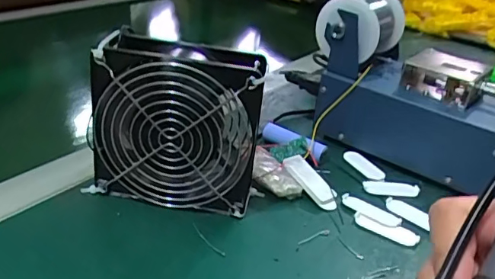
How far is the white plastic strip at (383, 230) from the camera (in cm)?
39.8
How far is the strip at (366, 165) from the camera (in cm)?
47.7
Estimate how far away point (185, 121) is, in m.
0.353
